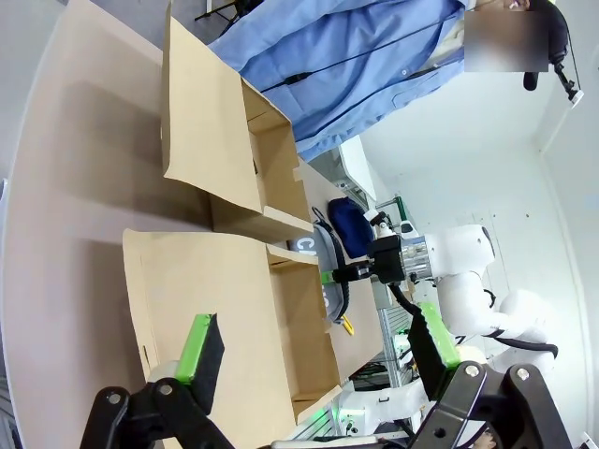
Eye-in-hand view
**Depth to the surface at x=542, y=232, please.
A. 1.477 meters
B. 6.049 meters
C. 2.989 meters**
C

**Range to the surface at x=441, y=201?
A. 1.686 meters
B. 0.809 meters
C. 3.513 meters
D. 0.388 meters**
C

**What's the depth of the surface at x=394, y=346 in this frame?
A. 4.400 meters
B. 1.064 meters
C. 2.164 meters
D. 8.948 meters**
C

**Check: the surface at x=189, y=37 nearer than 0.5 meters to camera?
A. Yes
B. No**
A

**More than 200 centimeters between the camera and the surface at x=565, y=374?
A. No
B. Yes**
B

